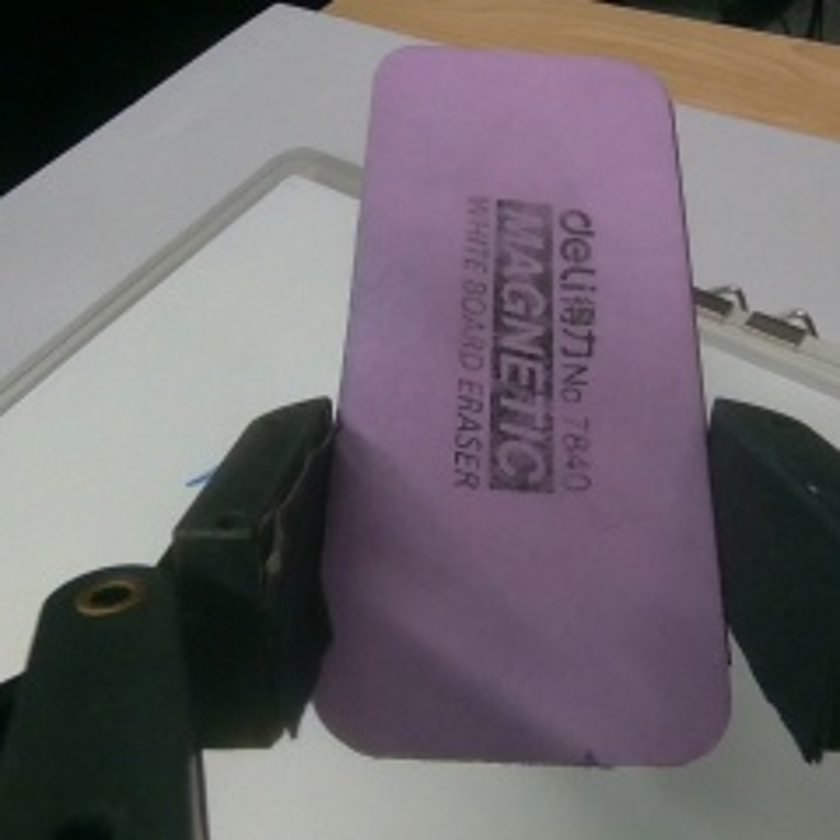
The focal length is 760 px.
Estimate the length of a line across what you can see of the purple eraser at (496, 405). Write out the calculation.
True size ≈ 4.6 cm
Opposite edges: (340, 399), (700, 415)
Apparent size = √((700 - 340)² + (415 - 399)²) = 360 px
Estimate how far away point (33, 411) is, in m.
0.31
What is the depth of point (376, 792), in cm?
19.4
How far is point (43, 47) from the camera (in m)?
0.53
